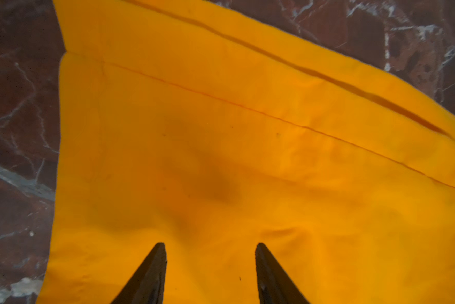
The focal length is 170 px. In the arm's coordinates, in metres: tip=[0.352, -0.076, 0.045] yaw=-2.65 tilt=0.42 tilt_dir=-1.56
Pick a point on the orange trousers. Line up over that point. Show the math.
Orange trousers: at (233, 161)
Spot straight below the gripper: (202, 227)
Offset right in the image ≈ 0.021 m
Offset up in the image ≈ 0.043 m
Image right, in the arm's axes = (cos(yaw), sin(yaw)) = (cos(-2.65), sin(-2.65)) = (-0.882, -0.472)
Image up, in the arm's axes = (-sin(yaw), cos(yaw)) = (0.472, -0.882)
Move = offset right × image right + offset up × image up = 0.021 × (-0.882, -0.472) + 0.043 × (0.472, -0.882) = (0.002, -0.048) m
New position = tip + move = (0.352, -0.076) + (0.002, -0.048) = (0.354, -0.124) m
Distance to move = √(0.002² + (-0.048)²) = 0.048 m
Lined up before the move (within 0.02 m)? 0.048 ≥ 0.02, so no
